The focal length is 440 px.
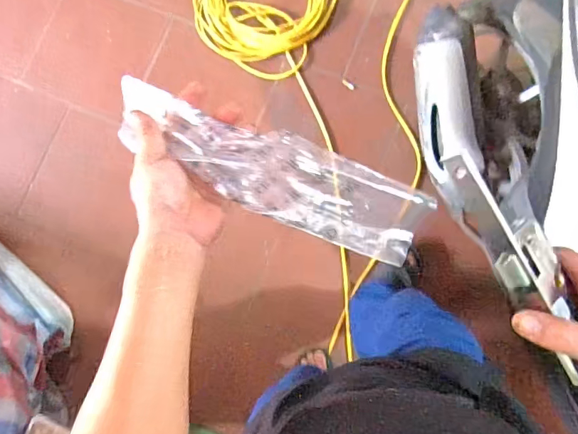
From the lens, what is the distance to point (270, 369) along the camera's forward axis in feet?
4.233

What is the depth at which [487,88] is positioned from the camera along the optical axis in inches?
40.40

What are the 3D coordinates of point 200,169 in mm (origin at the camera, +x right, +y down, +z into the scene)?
(-79, -42, 390)

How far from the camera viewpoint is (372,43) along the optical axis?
1345mm

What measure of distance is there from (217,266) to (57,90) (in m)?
0.825

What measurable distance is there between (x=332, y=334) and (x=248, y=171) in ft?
3.266

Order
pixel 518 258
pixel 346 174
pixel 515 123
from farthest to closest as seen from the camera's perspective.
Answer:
pixel 515 123 > pixel 346 174 > pixel 518 258

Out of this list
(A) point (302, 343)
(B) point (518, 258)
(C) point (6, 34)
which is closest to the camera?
(B) point (518, 258)

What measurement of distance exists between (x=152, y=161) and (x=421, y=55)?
73.5 cm

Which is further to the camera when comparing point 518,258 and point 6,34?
point 6,34

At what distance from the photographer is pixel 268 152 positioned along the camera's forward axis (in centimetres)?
38.0

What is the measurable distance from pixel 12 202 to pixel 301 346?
41.43 inches

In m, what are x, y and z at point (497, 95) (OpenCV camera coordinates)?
(0.472, -0.276, 1.018)

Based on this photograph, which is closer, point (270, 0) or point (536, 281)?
point (536, 281)

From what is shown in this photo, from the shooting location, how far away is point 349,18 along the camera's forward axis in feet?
4.457

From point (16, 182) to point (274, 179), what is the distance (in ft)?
4.591

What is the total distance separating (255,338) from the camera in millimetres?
1306

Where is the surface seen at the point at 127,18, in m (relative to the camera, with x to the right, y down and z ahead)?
(-0.529, -0.649, 1.403)

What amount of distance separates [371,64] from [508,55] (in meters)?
0.426

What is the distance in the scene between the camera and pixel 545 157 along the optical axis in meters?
0.770

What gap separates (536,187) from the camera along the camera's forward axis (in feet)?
2.677

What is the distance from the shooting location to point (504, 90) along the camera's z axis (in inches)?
39.64

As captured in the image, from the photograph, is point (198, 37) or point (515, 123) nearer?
point (515, 123)
